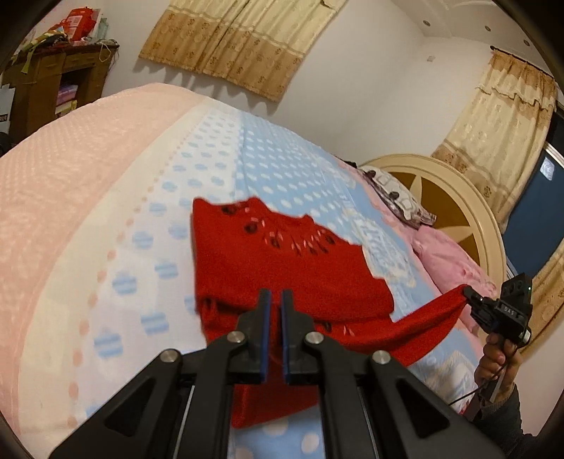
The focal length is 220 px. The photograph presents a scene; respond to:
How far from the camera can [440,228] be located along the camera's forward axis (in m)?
1.159

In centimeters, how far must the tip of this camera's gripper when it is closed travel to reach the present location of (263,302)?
2.7

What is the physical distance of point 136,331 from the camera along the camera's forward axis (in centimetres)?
17.0

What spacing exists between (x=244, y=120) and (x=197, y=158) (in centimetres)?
61.5

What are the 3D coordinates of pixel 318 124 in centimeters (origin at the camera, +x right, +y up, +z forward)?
(47.1, 128.8, 211.4)

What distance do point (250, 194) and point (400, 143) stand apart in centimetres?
183.3

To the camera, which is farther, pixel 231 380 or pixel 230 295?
pixel 230 295

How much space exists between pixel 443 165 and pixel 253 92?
1.845 m

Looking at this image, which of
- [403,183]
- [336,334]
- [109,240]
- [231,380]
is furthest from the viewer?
[403,183]

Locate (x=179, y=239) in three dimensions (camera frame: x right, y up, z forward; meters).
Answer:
(-0.138, 0.001, 0.286)

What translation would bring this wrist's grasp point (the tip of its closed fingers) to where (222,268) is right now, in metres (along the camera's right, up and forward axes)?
(-0.066, 0.000, 0.126)

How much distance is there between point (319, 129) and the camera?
216.1cm

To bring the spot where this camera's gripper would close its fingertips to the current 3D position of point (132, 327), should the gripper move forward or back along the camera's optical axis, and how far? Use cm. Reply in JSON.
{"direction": "forward", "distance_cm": 3.9}

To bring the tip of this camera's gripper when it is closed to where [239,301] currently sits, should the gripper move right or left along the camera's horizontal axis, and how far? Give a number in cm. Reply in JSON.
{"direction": "left", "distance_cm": 4.1}

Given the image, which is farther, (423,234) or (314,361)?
(423,234)

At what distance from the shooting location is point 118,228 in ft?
0.768

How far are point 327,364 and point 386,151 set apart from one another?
2.161 meters

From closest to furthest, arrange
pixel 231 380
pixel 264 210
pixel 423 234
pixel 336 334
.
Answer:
1. pixel 231 380
2. pixel 336 334
3. pixel 264 210
4. pixel 423 234

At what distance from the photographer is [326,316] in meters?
0.300

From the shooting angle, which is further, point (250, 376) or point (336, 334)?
point (336, 334)

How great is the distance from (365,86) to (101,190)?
258.1cm

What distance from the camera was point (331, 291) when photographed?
34.2 centimetres

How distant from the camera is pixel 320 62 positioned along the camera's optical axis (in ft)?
5.253

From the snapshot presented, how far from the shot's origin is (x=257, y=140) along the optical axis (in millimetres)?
781

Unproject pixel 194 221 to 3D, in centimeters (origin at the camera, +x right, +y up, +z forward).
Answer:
(-11.5, 2.7, 28.6)

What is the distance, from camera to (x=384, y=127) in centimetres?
179.0

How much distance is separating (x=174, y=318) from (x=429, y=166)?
1816mm
